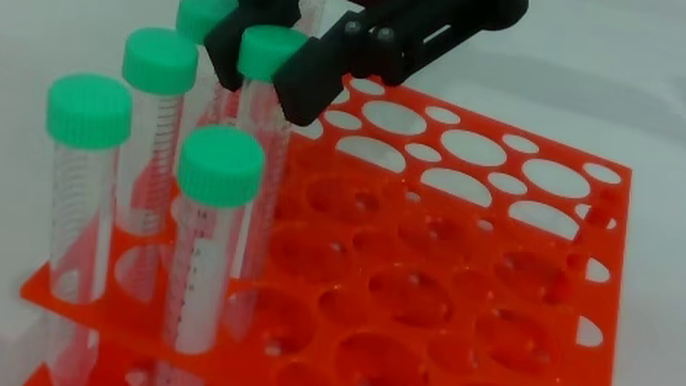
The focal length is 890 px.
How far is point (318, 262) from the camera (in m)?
0.298
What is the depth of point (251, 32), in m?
0.261
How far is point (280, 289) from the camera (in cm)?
27.6
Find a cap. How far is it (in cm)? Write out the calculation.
Position in the image: (219, 159)
Endpoints: (179, 158), (261, 174)
Span in the image = sqrt((261 - 179)^2 + (174 - 158)^2) = 84 px
Real span ≈ 2.0 cm
Depth = focal length * real span / span in the image = 890 * 2.0 / 84 = 21.2 cm
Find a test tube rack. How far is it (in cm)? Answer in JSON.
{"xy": [414, 385], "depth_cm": 26.1}
